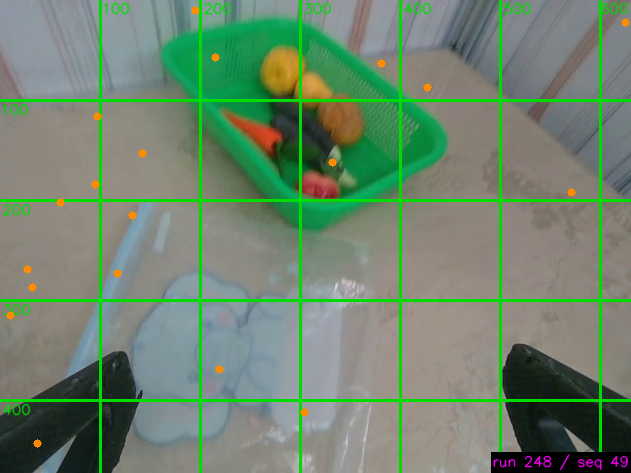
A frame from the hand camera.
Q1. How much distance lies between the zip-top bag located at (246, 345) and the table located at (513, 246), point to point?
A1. 0.392 m

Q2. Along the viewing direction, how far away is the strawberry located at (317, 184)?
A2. 0.477 m

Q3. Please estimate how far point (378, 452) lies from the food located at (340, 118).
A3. 0.428 m

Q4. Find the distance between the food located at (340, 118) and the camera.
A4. 0.564 m

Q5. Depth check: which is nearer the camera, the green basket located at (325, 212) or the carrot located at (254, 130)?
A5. the green basket

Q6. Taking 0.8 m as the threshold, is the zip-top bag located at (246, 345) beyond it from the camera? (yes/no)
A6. no

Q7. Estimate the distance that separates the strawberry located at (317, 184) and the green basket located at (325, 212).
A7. 0.083 m

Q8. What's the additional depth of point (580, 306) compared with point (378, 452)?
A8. 0.137 m

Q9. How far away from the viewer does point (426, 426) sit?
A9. 0.380 m

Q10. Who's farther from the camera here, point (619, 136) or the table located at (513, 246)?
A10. point (619, 136)

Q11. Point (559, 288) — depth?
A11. 0.509 m

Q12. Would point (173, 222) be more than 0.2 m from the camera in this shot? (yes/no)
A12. yes

